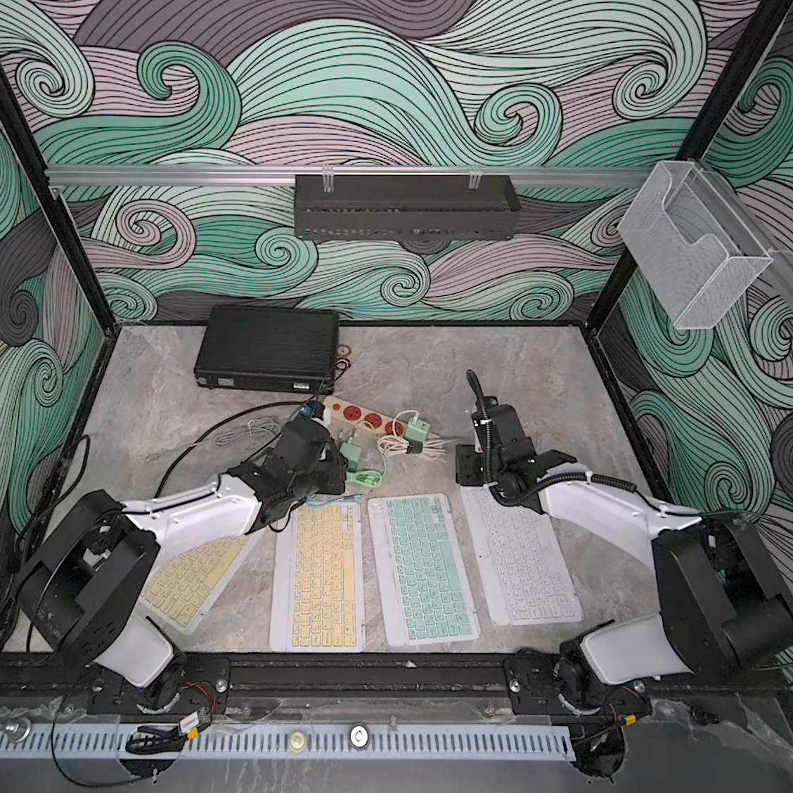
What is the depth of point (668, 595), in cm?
46.1
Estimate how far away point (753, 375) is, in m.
0.819
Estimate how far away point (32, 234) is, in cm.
97.6
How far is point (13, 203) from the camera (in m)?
0.917
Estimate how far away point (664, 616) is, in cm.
47.3
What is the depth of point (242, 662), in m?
0.784
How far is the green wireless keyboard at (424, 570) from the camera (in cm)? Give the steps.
Real span ≈ 24.3 cm
Edges: (413, 494), (436, 645)
Apparent span = √((436 - 413)² + (645 - 494)²) = 153 px
Focal length ≈ 510 px
Distance from the camera = focal length × real span / apparent span = 510 × 24.3 / 153 = 81.0 cm
